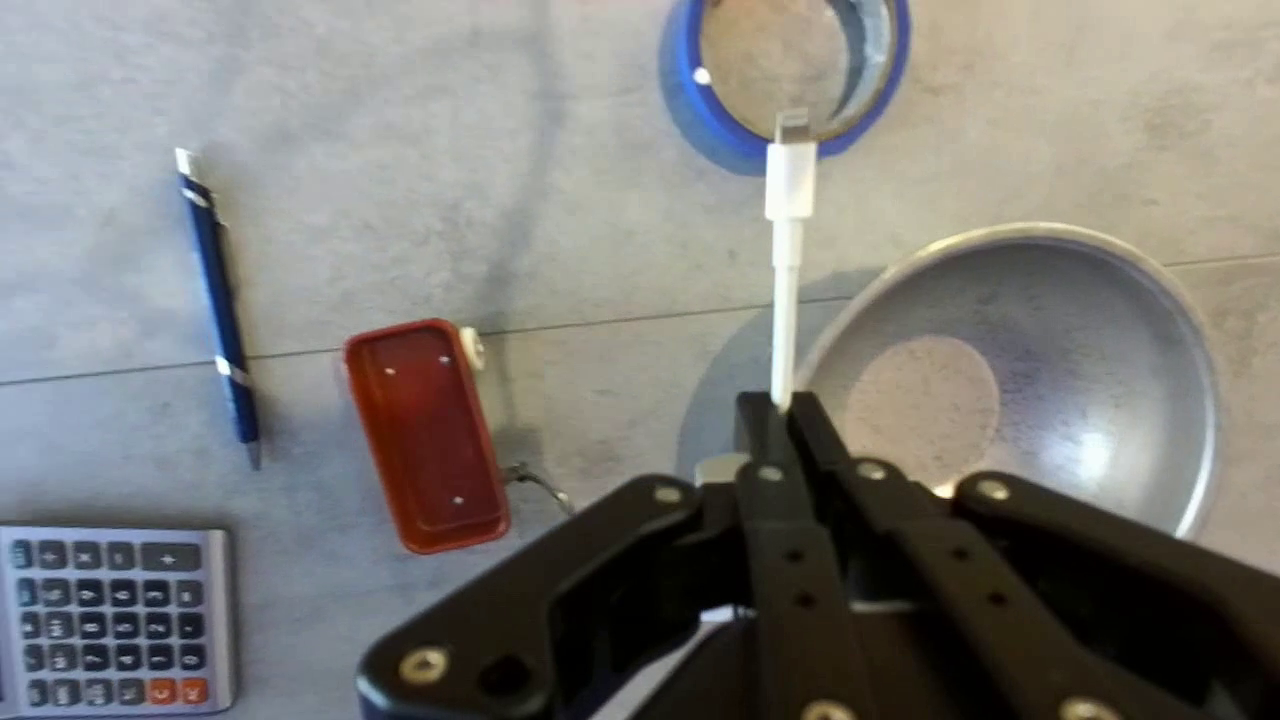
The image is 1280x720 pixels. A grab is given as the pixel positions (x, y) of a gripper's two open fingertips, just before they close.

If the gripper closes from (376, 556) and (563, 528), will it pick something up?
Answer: No

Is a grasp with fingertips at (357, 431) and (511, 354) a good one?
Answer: Yes

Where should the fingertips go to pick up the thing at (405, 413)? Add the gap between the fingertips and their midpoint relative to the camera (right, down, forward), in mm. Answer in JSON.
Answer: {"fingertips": [[344, 438], [535, 401]], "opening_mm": 90, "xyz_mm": [-96, 26, 343]}

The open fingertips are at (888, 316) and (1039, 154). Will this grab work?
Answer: No

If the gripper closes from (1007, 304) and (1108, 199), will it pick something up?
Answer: Yes

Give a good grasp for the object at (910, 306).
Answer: [[936, 360], [1091, 214]]

